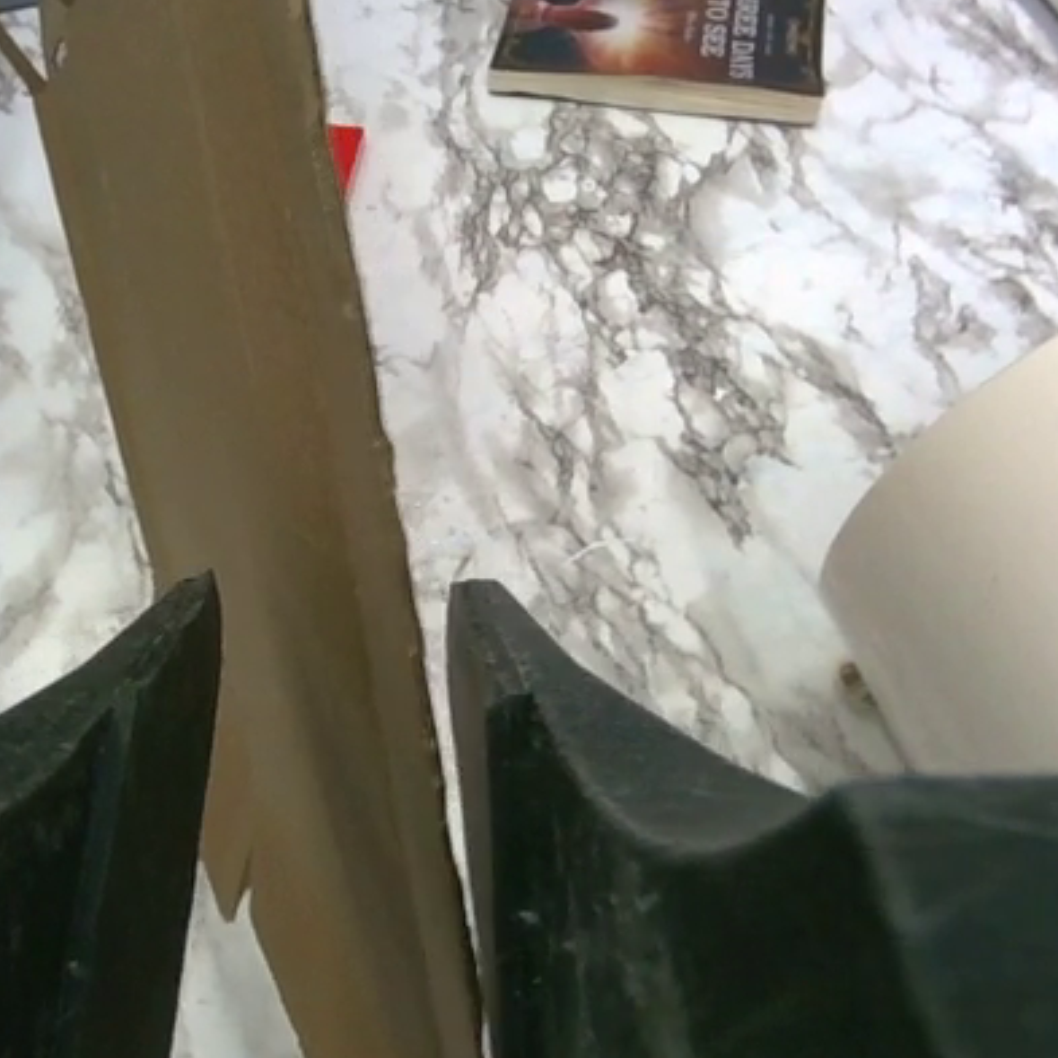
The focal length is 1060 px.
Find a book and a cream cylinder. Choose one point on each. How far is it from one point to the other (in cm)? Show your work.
Book: at (601, 30), depth ≈ 70.8 cm
Cream cylinder: at (1032, 582), depth ≈ 29.7 cm
Difference across the image ≈ 32.8 cm
Depth difference = 70.8 - 29.7 = 41.1 cm
Straight-line distance = sqrt(difference across the image^2 + depth difference^2) = sqrt(32.8^2 + 41.1^2) = 52.6 cm
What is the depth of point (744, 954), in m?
0.044
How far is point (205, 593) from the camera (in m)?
0.136
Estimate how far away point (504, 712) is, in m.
0.096
